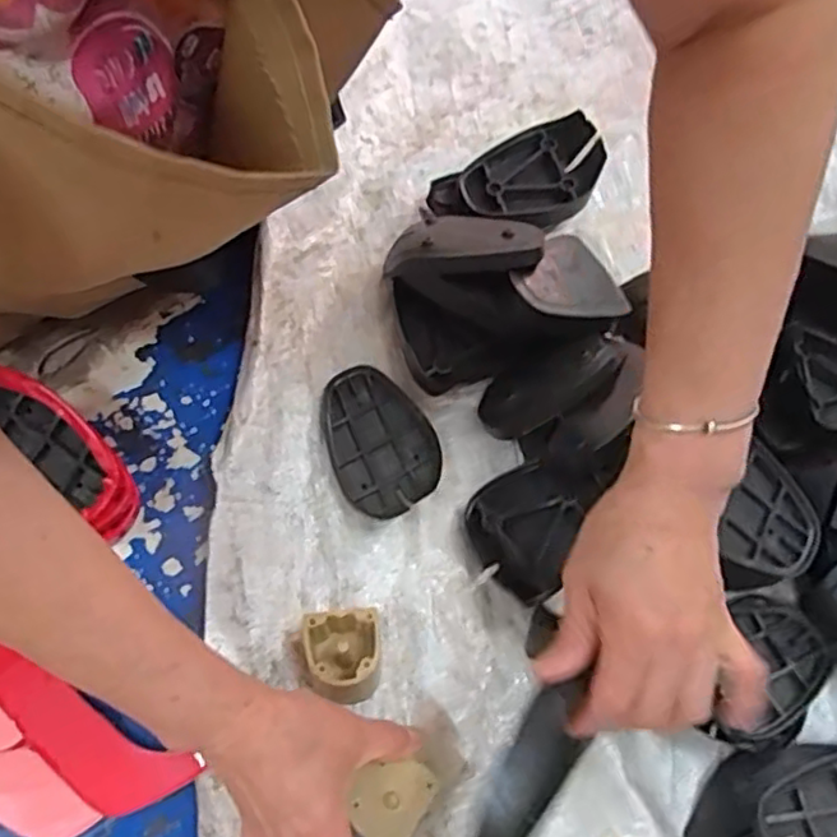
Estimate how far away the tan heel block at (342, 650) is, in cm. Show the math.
Edges: (340, 609), (340, 704)
Real size: about 6.0 cm
Apparent size = 704 - 609 = 95 px
Focal length: about 740 px
Distance = focal length * real size / apparent size = 740 * 6.0 / 95 = 46.7 cm
